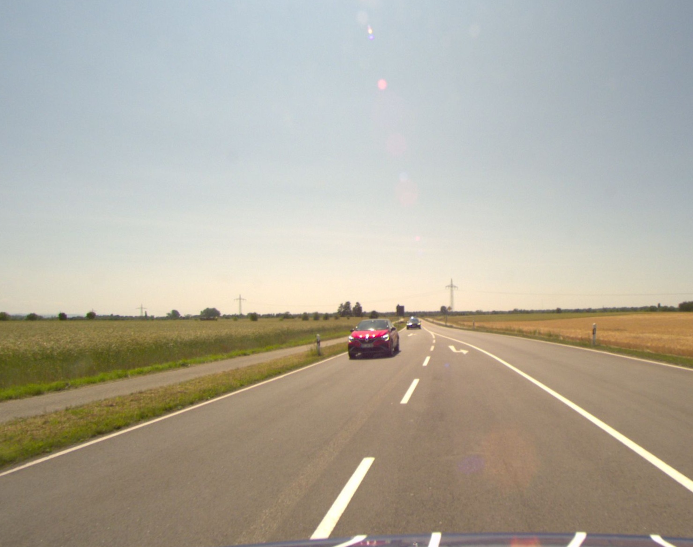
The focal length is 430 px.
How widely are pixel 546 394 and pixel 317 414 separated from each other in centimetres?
445

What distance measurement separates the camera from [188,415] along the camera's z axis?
8781 mm

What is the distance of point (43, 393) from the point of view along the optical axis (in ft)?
41.7

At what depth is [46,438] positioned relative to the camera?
7506mm

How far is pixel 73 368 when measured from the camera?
1551 centimetres

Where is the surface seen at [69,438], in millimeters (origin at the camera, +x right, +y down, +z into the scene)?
(-4149, 2599, 7447)

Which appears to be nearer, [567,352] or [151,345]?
[567,352]

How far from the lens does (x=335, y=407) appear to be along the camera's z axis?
839cm

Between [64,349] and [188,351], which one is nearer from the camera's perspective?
[64,349]

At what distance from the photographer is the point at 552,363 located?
40.6ft

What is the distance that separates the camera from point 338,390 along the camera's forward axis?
10511 millimetres

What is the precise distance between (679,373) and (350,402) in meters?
8.11

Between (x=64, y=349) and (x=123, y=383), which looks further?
(x=64, y=349)

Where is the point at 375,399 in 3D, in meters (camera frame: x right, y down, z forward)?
(0.65, 2.65, 8.88)

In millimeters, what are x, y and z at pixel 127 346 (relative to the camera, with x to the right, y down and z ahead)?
(-8048, 2905, 18329)

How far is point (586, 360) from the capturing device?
12555 mm

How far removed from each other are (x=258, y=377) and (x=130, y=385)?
13.1 feet

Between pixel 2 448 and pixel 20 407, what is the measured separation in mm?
5318

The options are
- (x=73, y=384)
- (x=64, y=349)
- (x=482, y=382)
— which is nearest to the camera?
(x=482, y=382)

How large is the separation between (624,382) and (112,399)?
12369 millimetres

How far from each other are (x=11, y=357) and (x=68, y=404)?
355 cm

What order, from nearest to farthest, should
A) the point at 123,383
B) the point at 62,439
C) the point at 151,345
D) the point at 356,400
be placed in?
the point at 62,439, the point at 356,400, the point at 123,383, the point at 151,345

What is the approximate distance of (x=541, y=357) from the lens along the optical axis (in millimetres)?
14138
